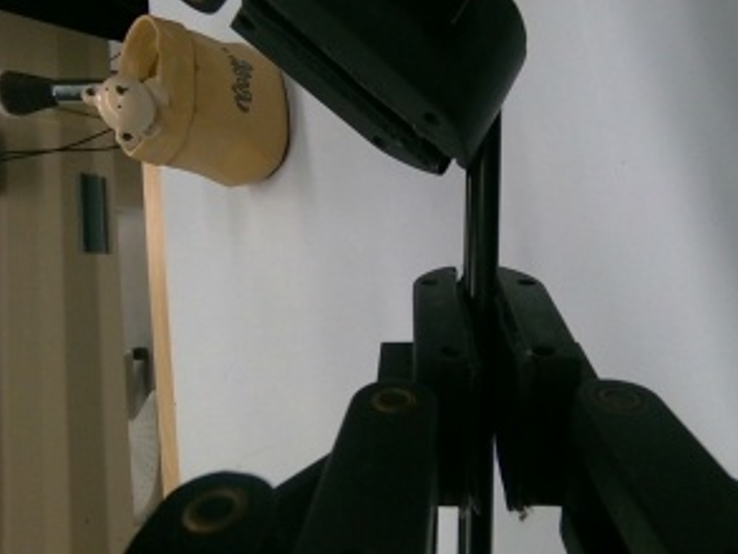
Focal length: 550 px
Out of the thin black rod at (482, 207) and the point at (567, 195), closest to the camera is the thin black rod at (482, 207).
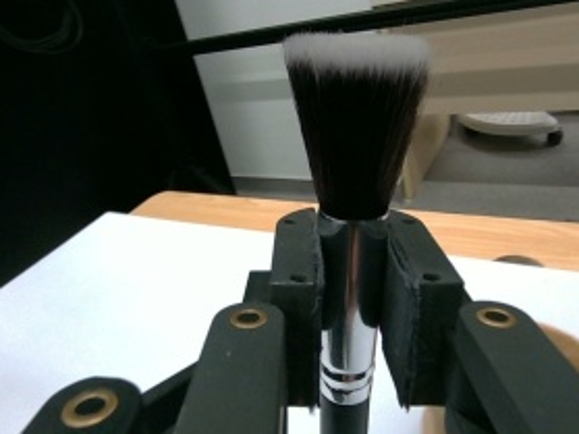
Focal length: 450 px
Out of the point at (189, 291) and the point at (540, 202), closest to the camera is the point at (189, 291).
